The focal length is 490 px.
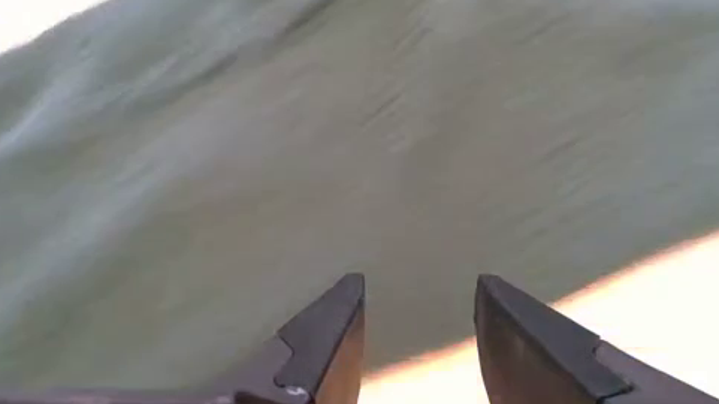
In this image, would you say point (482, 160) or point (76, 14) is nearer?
point (482, 160)

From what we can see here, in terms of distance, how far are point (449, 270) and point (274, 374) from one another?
0.12 metres

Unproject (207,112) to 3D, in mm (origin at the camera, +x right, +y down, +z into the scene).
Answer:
(-63, -36, 200)

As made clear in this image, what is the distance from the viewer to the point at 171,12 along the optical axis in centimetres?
22.5

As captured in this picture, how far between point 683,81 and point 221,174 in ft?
0.59

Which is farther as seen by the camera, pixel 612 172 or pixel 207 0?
pixel 207 0

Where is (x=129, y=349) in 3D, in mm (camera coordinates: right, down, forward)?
(-85, 54, 176)

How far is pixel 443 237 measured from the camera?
176 millimetres

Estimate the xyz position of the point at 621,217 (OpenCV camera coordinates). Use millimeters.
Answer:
(91, 6, 167)

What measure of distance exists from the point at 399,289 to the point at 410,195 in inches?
1.41

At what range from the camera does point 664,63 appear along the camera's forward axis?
18.3 centimetres

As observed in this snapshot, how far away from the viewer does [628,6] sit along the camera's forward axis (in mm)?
186

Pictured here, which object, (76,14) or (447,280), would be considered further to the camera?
(76,14)

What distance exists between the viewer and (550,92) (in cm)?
18.5

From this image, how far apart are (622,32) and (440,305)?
0.416 ft

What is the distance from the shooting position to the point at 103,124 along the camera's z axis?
8.08 inches

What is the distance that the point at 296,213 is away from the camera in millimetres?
183

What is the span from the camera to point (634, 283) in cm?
15.9

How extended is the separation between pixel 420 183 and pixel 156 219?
0.343 feet

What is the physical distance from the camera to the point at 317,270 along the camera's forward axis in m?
0.17

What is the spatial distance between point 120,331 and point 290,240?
2.85 inches
